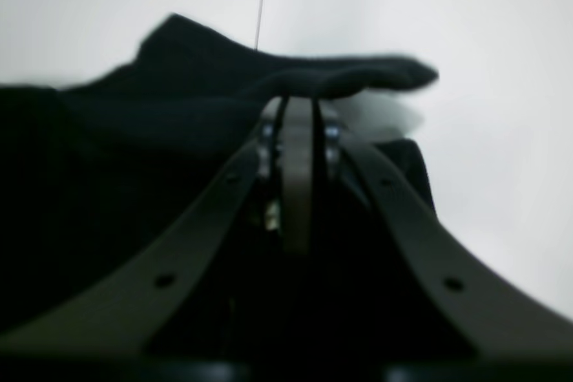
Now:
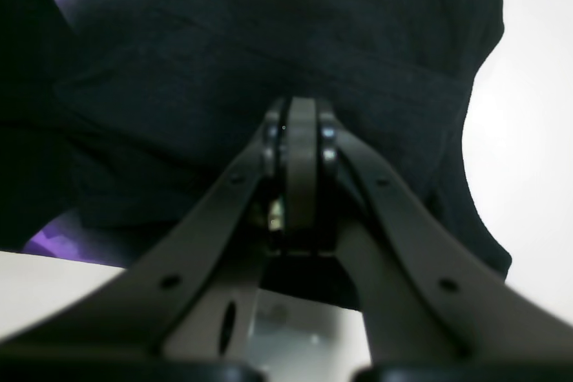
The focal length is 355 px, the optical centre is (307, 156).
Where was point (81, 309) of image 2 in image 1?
on the gripper
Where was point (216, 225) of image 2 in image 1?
on the gripper
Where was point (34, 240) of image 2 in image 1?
out of view
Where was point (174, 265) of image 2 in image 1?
on the gripper
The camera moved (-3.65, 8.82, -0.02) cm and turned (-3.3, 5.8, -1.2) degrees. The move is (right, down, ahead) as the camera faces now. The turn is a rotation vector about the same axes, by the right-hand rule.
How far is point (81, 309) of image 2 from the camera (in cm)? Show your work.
Match in image 1: it moves with the camera, so can't triangulate
Depth by eye ≈ 5.2 cm
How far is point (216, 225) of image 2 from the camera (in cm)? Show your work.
Match in image 1: it moves with the camera, so can't triangulate
Depth by eye ≈ 7.2 cm
